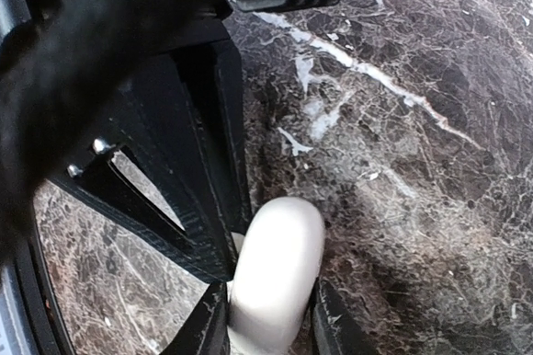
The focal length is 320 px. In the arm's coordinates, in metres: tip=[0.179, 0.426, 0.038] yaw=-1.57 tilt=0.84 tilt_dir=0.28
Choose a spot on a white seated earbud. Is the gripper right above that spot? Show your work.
White seated earbud: at (277, 269)
Going straight down, the gripper lands at: (269, 295)
Offset right in the picture ≈ 0.005 m
Offset up in the picture ≈ 0.009 m
Picture right, in the arm's axes = (cos(yaw), sin(yaw)) = (cos(-1.57), sin(-1.57)) = (0.001, -1.000)
Picture up, in the arm's axes = (-sin(yaw), cos(yaw)) = (1.000, 0.001)
Move = offset right × picture right + offset up × picture up = 0.005 × (0.001, -1.000) + 0.009 × (1.000, 0.001) = (0.009, -0.005) m
Goal = tip + move = (0.179, 0.426) + (0.009, -0.005) = (0.188, 0.421) m
Length of the move = √(0.009² + (-0.005)²) = 0.010 m
Lined up (within 0.02 m)? 0.010 < 0.02, so yes
